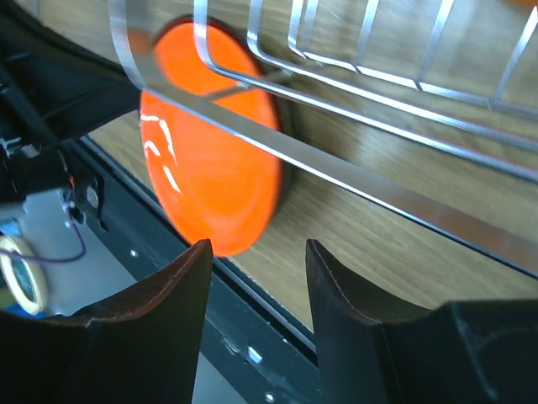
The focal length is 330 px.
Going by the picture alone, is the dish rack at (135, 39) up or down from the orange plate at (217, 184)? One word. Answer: up
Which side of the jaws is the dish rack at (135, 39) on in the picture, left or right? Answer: left
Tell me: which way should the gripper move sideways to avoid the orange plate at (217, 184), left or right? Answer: right
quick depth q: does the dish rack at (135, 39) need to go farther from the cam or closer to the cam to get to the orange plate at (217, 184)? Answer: farther
